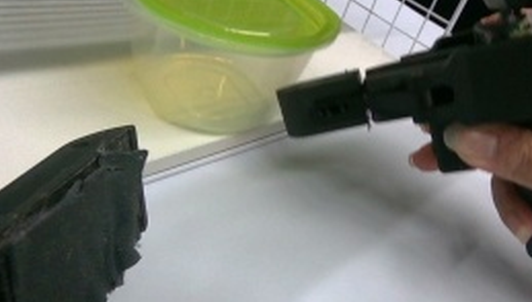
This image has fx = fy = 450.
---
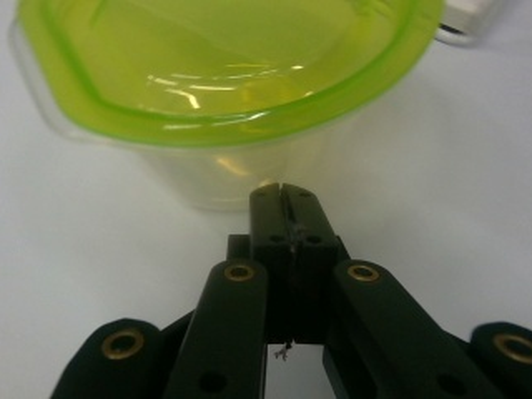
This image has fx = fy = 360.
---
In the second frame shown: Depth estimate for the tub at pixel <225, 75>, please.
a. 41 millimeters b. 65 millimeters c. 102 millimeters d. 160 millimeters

d

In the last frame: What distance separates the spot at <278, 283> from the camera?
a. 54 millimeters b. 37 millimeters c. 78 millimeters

c

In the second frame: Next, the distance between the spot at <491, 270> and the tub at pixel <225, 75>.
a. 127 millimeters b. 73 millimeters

a

